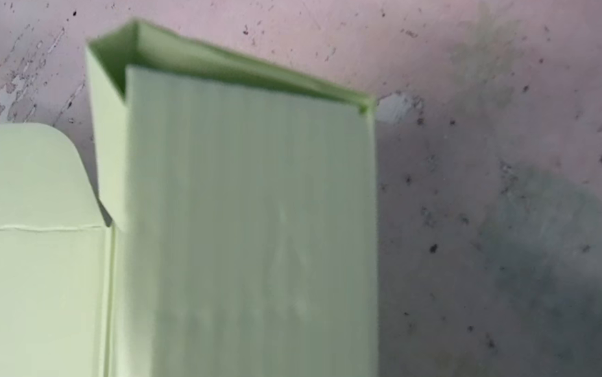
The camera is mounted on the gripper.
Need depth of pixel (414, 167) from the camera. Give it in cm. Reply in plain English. I'd estimate 15.9 cm.
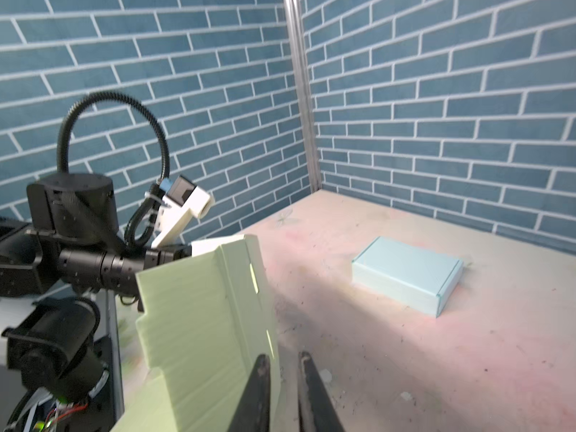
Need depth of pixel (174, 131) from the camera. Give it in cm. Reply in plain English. I'd estimate 64.5 cm.
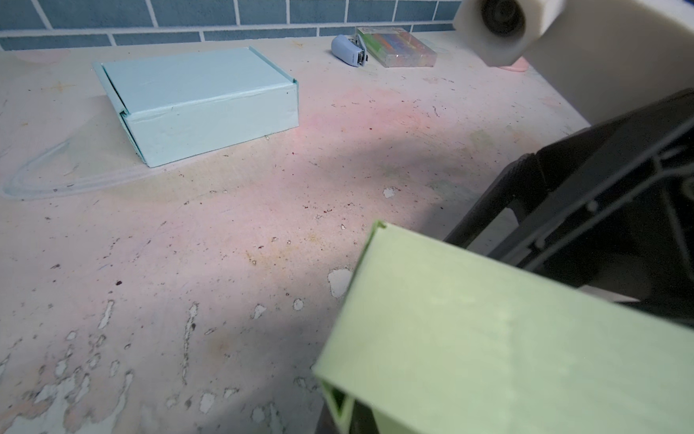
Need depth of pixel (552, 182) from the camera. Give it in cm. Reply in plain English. I'd estimate 13.3 cm.
